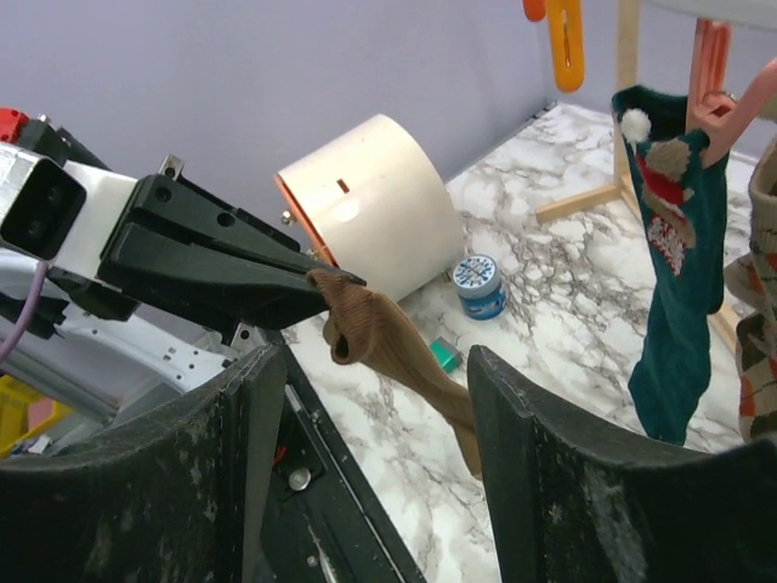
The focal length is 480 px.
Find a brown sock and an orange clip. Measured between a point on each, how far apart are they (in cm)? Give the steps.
Brown sock: pixel (368, 330), depth ≈ 22.8 cm
Orange clip: pixel (565, 21), depth ≈ 23.0 cm
Offset across the image ≈ 17.9 cm
Depth offset = 23.0 - 22.8 = 0.2 cm
Straight-line distance = √(offset across the image² + depth offset²) = √(17.9² + 0.2²) = 17.9 cm
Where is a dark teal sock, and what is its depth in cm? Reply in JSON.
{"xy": [670, 377], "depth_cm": 31.8}
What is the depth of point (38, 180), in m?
0.204
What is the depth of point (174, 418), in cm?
8.8
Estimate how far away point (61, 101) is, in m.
0.584
